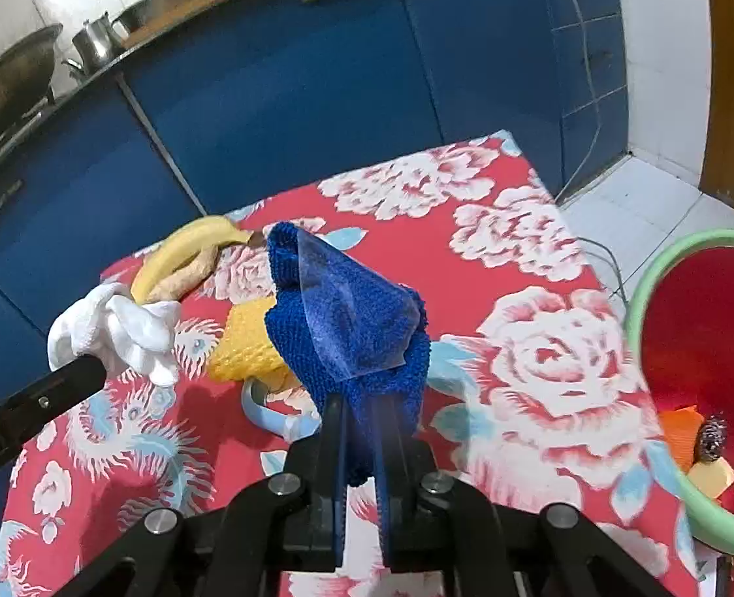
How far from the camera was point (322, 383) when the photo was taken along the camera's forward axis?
0.133 metres

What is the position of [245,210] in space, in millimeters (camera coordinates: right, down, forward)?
(-142, -103, 448)

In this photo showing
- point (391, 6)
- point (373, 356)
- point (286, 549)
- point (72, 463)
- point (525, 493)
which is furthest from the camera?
point (391, 6)

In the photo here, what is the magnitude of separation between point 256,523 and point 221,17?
0.621 m

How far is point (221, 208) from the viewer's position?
0.624m

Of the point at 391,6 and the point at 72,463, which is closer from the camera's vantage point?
the point at 72,463

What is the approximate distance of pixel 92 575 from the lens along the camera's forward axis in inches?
1.78

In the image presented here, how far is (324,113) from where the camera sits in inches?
24.28

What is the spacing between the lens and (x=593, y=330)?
0.682 feet

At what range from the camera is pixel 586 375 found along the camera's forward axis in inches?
7.57

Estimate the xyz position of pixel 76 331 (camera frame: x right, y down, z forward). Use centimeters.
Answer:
(-14.4, 1.6, 16.0)

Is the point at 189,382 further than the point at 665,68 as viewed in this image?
No

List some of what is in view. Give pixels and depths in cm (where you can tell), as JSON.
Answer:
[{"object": "steel scourer", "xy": [711, 438]}, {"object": "light-blue ring", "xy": [273, 419]}, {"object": "yellow foam net", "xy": [247, 350]}, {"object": "blue cloth", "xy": [300, 345], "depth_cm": 13.9}]

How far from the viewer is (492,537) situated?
0.060 meters

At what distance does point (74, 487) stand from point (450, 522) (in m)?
0.342

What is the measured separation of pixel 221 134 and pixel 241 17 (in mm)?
188

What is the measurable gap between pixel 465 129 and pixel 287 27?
42.0 centimetres

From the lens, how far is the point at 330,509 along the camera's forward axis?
72 millimetres
